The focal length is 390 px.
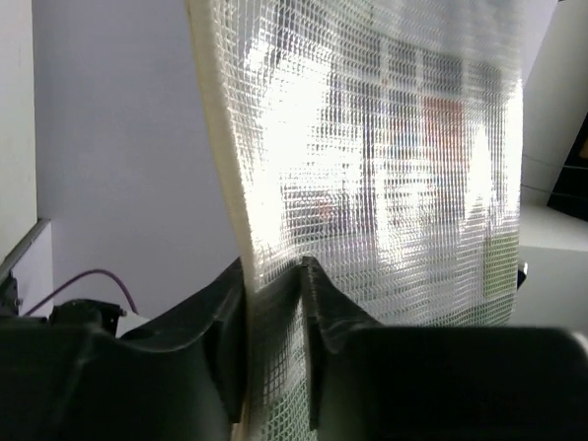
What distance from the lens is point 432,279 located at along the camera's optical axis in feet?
0.710

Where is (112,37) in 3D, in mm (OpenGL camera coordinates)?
(-292, 295, -618)

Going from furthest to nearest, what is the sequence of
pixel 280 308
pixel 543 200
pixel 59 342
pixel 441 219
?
pixel 543 200 → pixel 441 219 → pixel 280 308 → pixel 59 342

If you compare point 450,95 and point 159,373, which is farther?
point 450,95

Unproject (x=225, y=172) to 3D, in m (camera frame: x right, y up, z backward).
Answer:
(-0.022, 0.016, -0.125)

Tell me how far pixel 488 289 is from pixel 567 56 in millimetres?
1440

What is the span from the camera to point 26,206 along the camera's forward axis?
1.903ft

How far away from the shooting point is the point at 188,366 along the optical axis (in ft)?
0.206

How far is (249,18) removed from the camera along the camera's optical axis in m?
0.133

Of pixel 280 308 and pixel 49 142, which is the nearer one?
pixel 280 308

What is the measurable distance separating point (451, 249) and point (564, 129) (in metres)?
1.507

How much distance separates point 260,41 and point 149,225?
0.681 metres

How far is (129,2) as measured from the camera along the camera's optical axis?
0.606m

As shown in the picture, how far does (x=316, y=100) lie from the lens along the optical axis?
0.539 feet

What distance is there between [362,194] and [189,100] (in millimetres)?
587

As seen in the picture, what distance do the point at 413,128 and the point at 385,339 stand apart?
19.0 centimetres

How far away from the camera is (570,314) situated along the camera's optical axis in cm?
115.1

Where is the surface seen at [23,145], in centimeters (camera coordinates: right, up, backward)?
(-39.0, 10.8, -54.9)

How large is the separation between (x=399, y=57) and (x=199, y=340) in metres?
0.181

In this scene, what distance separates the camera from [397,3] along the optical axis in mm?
194

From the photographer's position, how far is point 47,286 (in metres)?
0.723

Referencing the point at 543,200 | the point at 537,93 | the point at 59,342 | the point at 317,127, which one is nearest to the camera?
the point at 59,342

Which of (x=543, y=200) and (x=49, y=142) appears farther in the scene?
(x=543, y=200)
